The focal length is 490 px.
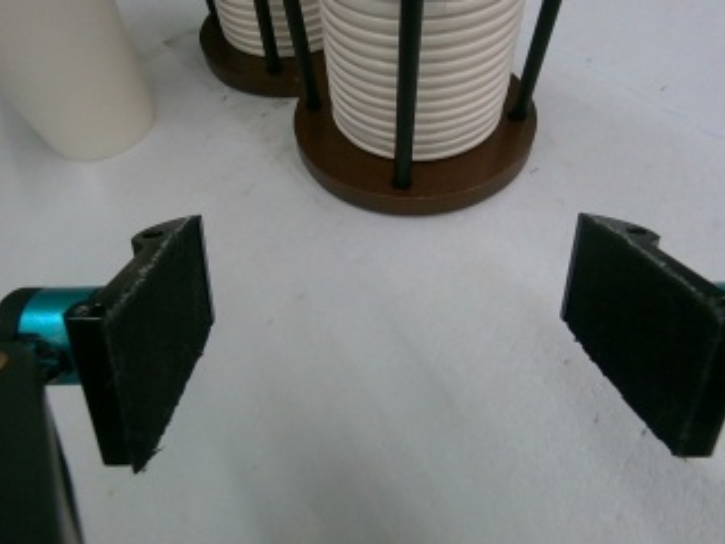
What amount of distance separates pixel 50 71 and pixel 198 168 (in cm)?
6.8

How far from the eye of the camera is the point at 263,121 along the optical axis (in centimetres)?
24.1

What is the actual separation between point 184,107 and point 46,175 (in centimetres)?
7.4

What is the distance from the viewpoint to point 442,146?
7.76 inches

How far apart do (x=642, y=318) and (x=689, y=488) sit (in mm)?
83

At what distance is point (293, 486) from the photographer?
0.475ft

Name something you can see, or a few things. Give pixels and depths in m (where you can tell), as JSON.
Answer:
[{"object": "stacks", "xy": [424, 69]}, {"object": "loose cup", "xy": [62, 78], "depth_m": 0.198}]

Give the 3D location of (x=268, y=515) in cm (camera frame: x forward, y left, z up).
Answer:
(14.0, 2.7, -7.0)

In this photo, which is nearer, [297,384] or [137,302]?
[137,302]

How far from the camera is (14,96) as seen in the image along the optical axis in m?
0.204

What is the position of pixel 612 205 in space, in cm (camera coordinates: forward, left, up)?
(19.9, -10.0, 2.7)

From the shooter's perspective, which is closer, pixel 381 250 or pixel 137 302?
pixel 137 302

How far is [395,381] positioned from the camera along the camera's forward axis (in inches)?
6.35

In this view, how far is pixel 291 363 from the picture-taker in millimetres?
167

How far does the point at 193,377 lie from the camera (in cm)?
16.6

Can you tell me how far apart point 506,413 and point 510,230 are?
0.243 feet

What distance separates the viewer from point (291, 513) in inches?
5.54

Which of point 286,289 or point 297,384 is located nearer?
point 297,384
